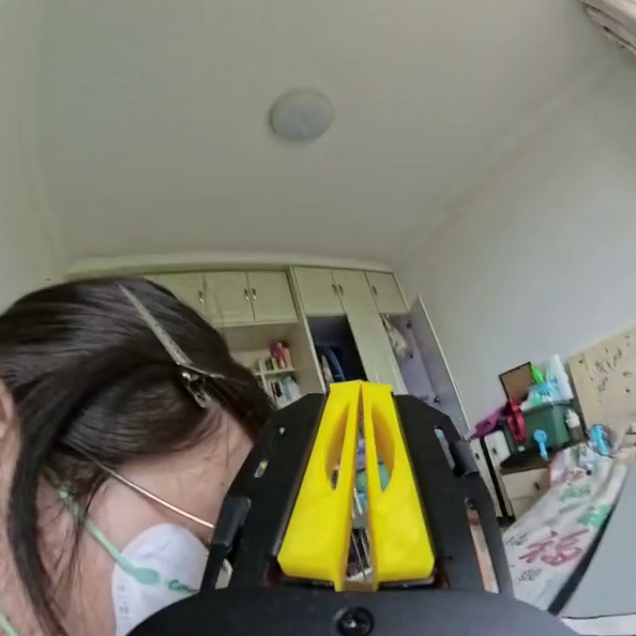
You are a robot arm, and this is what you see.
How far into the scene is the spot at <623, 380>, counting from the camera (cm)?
174.5 cm
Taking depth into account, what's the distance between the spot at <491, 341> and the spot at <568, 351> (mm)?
949 mm
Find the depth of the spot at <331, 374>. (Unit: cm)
375.1 cm
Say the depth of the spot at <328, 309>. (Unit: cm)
390.8 cm
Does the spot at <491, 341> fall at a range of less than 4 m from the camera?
yes
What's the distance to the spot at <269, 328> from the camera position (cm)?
372.9 cm
